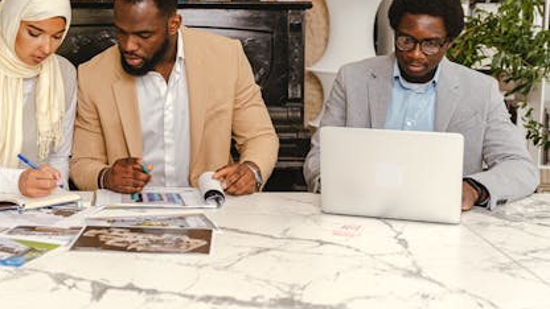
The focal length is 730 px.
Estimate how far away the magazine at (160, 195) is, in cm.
203.3
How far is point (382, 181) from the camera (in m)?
1.779
